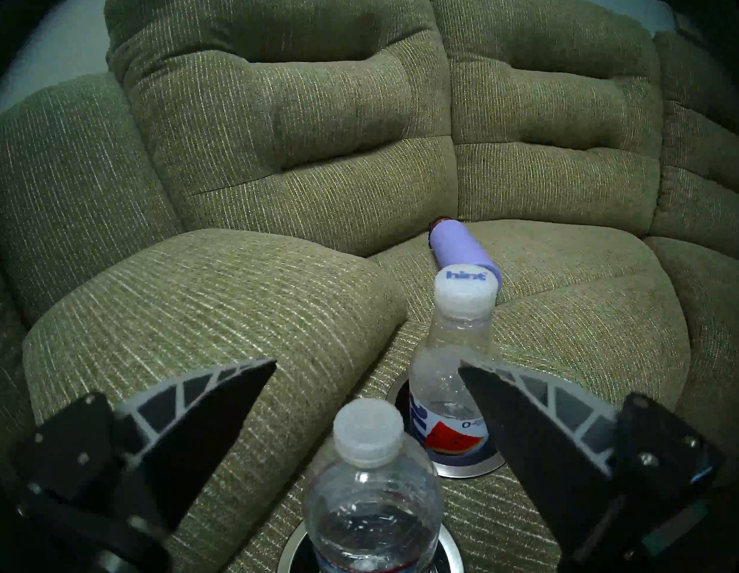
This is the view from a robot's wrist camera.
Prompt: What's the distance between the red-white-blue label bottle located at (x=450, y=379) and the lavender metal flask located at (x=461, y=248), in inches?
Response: The distance separating the red-white-blue label bottle located at (x=450, y=379) and the lavender metal flask located at (x=461, y=248) is roughly 11.5 in.

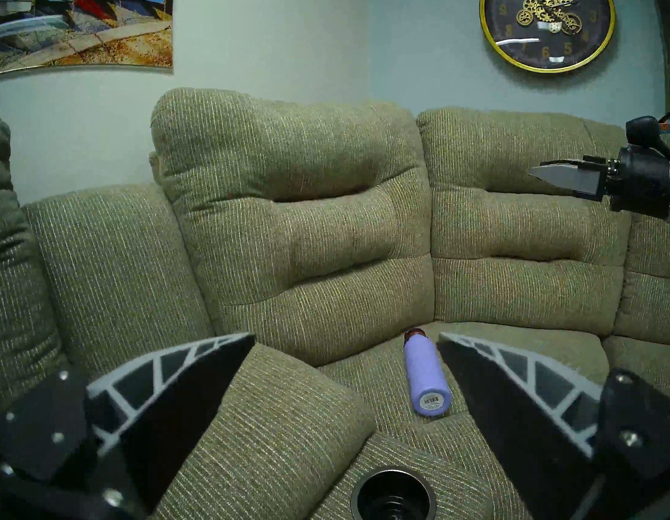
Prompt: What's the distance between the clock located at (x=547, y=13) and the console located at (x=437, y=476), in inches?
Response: The distance separating the clock located at (x=547, y=13) and the console located at (x=437, y=476) is roughly 63.7 in.

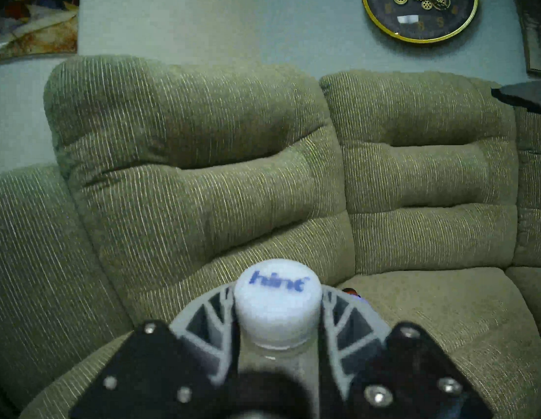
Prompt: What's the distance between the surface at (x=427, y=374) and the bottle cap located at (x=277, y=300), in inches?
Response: The distance separating the surface at (x=427, y=374) and the bottle cap located at (x=277, y=300) is roughly 2.3 in.

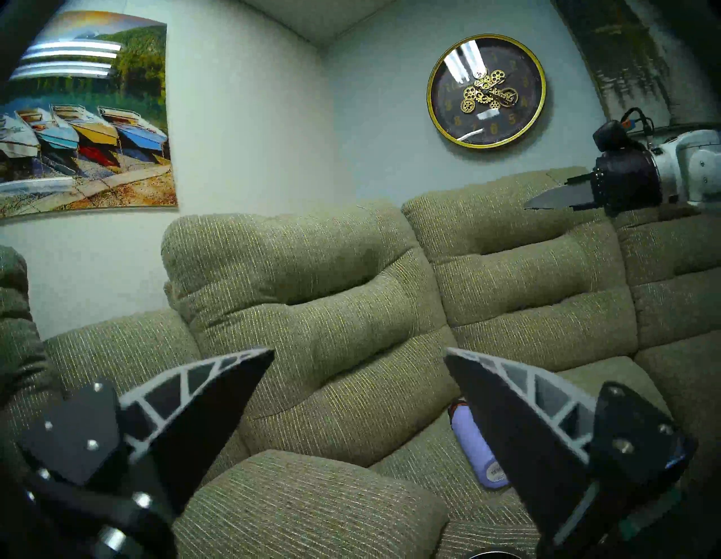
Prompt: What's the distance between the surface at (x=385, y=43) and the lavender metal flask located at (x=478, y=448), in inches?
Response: The distance separating the surface at (x=385, y=43) and the lavender metal flask located at (x=478, y=448) is roughly 78.5 in.

